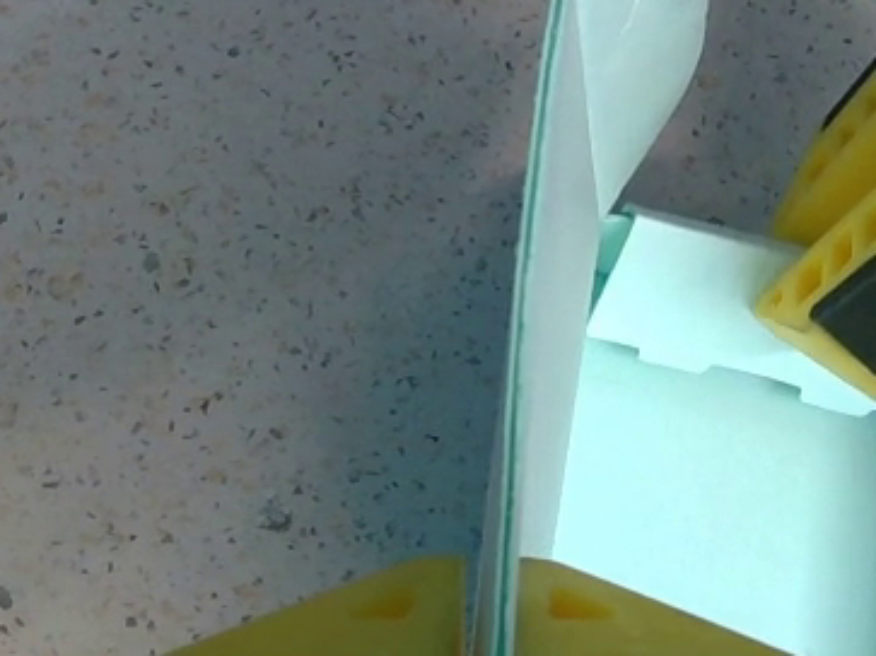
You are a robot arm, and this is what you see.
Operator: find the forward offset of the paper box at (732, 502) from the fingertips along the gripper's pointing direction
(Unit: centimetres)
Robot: 12.3 cm
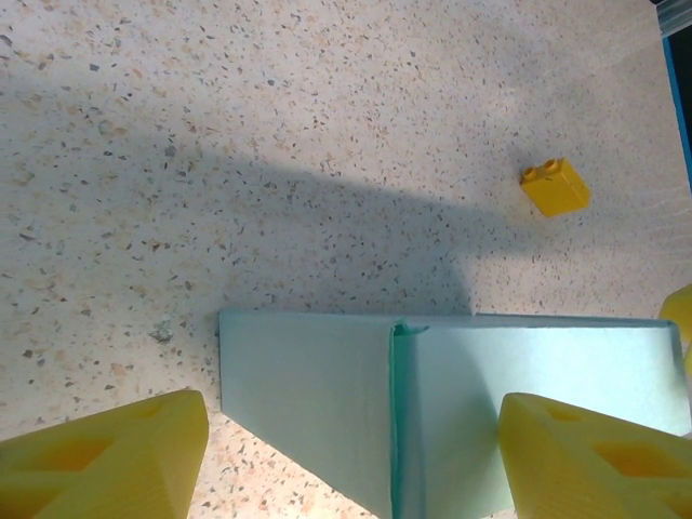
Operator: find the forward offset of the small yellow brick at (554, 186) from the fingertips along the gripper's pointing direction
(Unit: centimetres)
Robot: 22.4 cm
